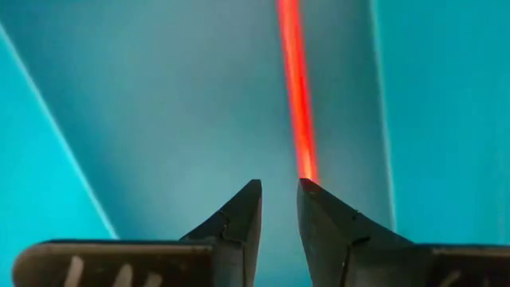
you're the gripper. is the red pencil less than 30 mm from your fingertips? Answer: nope
